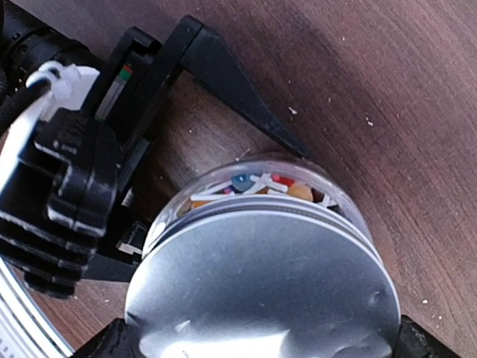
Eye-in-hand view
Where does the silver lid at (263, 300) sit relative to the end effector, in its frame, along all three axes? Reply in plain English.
0.0 centimetres to the right, 2.0 centimetres up and 0.1 centimetres back, gripper frame.
